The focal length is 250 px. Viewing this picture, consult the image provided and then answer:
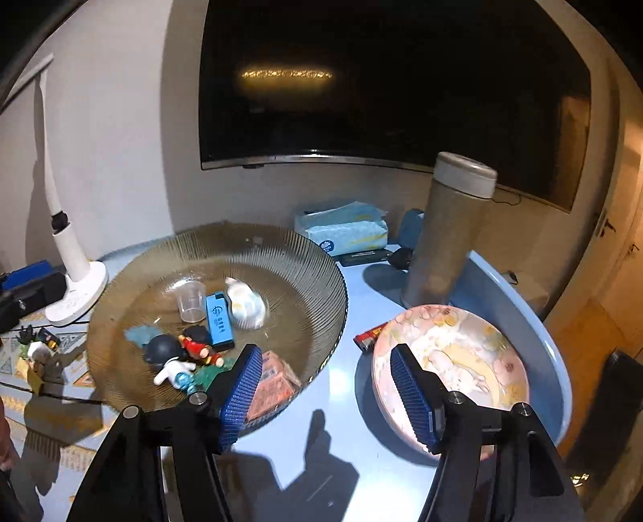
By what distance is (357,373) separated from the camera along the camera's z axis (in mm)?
239

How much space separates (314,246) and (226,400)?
0.221 m

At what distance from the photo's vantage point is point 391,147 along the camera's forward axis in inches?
10.88

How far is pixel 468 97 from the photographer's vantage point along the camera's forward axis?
237mm

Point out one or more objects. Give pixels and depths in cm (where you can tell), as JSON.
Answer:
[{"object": "pink box", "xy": [275, 382], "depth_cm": 16.1}, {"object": "tissue pack", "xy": [346, 229], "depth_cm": 36.2}, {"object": "tall grey flask", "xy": [446, 233], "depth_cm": 23.7}, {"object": "wide amber ribbed glass plate", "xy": [306, 257]}, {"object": "blue lighter", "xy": [219, 321], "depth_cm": 25.6}, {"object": "blue basin", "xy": [539, 337]}]

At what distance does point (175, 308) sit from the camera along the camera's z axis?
275mm

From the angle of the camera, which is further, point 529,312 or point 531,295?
point 531,295

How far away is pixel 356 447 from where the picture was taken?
0.178m

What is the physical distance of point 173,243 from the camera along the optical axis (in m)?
0.277

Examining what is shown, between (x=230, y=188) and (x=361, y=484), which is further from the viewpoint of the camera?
(x=230, y=188)

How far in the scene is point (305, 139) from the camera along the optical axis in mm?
249

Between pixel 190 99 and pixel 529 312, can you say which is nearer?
pixel 529 312

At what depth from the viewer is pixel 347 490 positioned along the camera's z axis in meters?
0.147

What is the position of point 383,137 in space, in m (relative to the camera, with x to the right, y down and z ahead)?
(0.075, -0.185, 0.266)

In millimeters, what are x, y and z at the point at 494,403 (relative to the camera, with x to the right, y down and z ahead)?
(181, 127, 195)

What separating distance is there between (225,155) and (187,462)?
283 mm

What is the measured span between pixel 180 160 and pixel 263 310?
0.890 feet

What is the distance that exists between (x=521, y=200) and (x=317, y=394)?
2.228 ft
